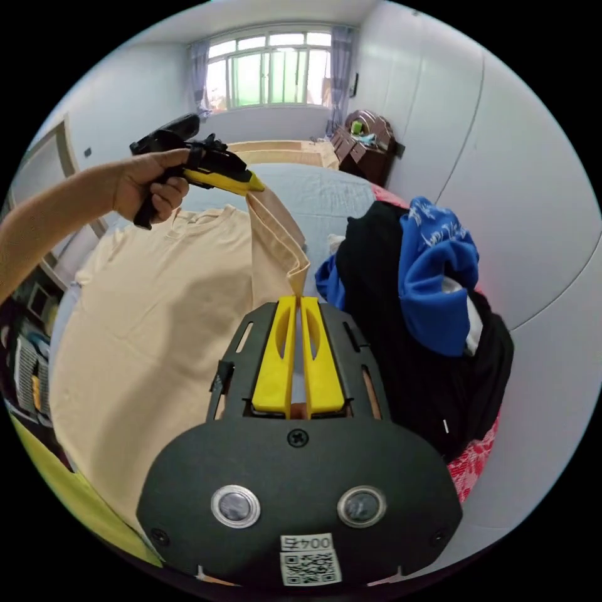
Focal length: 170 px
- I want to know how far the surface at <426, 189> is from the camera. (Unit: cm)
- 56.0cm
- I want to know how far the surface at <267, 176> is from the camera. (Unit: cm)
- 52.9cm
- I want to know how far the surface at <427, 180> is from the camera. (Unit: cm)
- 54.0cm
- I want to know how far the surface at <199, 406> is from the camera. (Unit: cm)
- 18.7cm
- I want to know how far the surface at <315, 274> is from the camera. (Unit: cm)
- 29.4cm
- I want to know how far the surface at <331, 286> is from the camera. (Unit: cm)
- 26.6cm
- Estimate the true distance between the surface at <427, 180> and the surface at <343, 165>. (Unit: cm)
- 77.7cm
